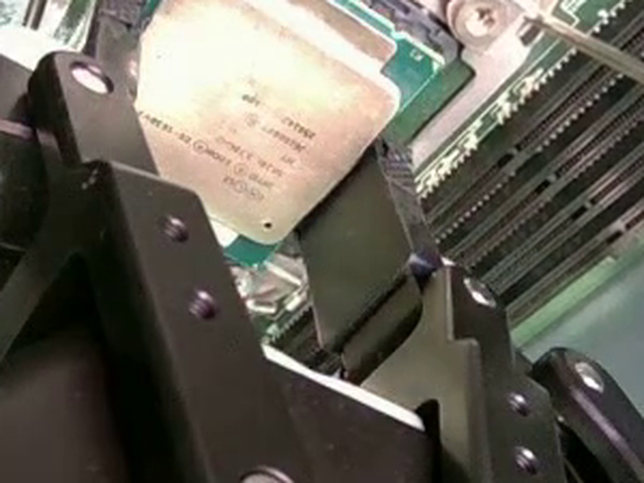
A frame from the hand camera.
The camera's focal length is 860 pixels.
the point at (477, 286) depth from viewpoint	13.5 centimetres
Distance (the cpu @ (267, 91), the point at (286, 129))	0.8 centimetres
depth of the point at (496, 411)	10.2 centimetres
